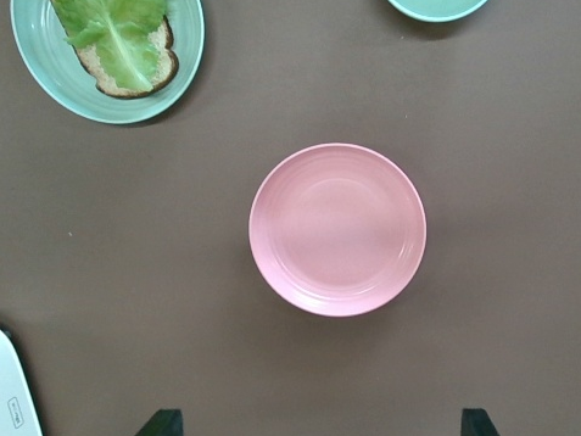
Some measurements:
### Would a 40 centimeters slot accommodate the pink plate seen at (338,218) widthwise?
yes

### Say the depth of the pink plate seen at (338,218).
roughly 54.8 centimeters

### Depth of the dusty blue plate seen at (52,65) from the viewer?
roughly 50.8 centimeters

